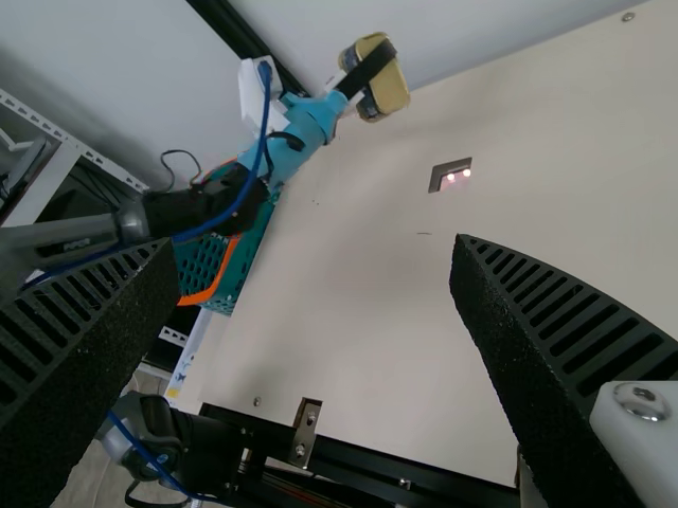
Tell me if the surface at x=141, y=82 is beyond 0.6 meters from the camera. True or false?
true
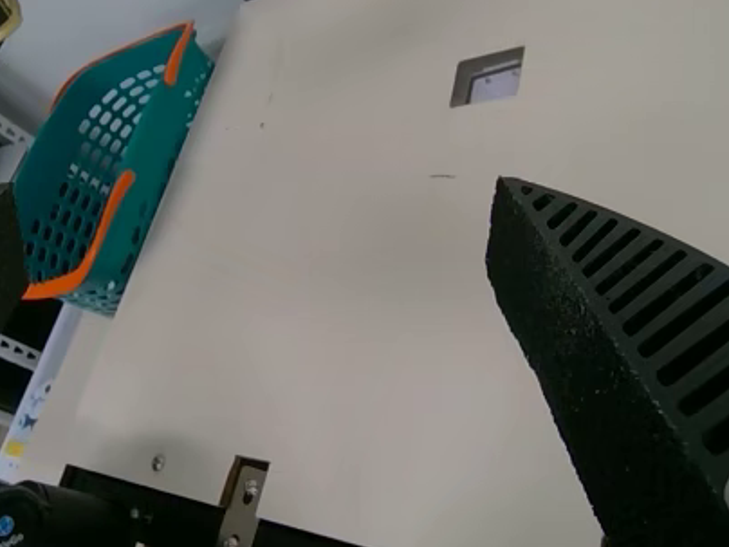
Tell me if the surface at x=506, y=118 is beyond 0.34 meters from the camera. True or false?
true
